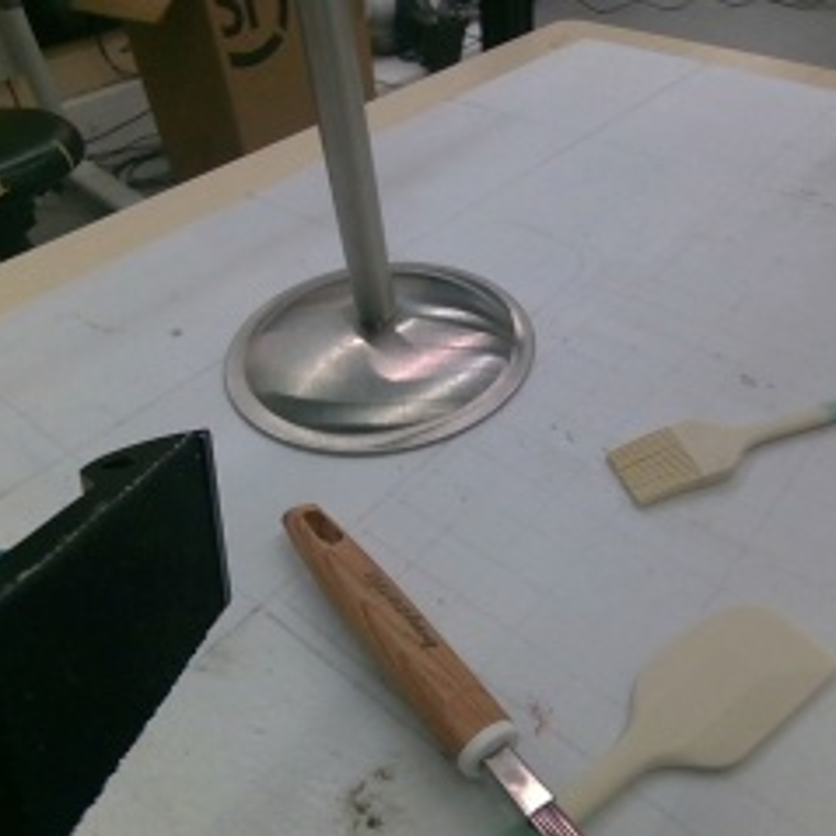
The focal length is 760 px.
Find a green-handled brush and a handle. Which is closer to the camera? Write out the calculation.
Green-handled brush: pixel (683, 456), depth ≈ 30.9 cm
Handle: pixel (445, 694), depth ≈ 21.7 cm
Comparison: 21.7 < 30.9
Closer to the camera: handle
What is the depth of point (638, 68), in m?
0.654
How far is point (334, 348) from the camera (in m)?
0.367
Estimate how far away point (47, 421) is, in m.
0.340
